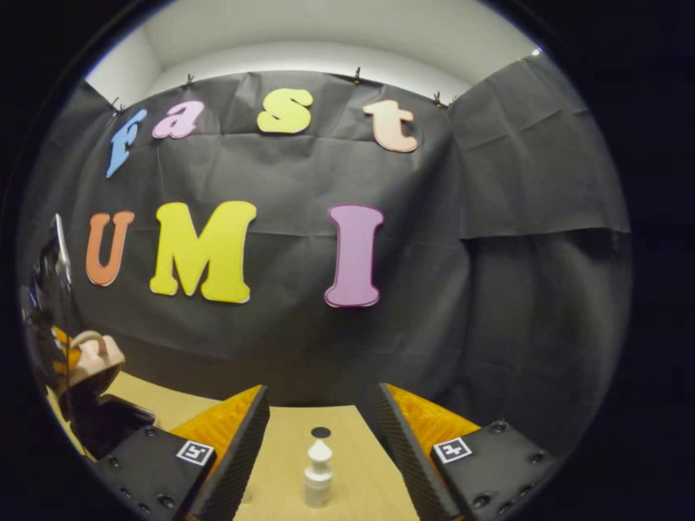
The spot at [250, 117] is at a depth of 750 mm.
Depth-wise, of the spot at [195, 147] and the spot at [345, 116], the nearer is the spot at [195, 147].
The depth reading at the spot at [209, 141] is 727 mm.
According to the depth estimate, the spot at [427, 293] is 833 mm from the camera.
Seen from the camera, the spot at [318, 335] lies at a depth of 726 mm.
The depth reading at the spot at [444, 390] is 814 mm.
